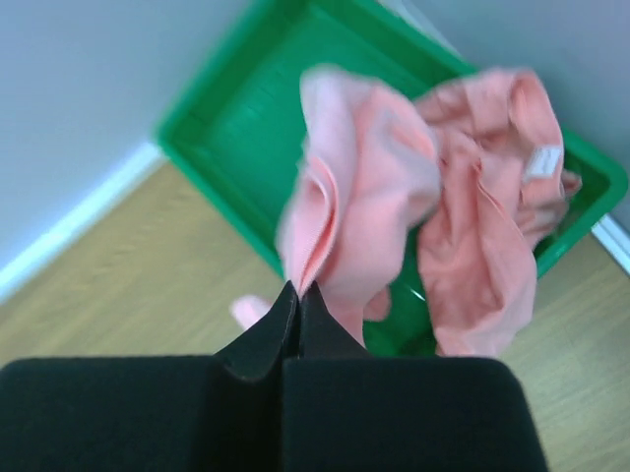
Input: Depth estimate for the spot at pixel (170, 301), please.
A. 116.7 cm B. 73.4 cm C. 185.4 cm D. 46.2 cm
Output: D
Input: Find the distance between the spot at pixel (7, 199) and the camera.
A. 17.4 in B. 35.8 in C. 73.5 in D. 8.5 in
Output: A
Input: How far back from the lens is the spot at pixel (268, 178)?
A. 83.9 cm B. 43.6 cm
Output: B
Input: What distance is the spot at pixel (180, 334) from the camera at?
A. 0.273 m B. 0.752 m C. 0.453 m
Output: C
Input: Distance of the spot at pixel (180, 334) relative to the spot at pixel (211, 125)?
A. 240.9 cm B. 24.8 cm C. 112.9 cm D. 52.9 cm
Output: B
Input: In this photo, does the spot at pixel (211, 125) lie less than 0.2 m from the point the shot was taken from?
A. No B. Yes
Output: A
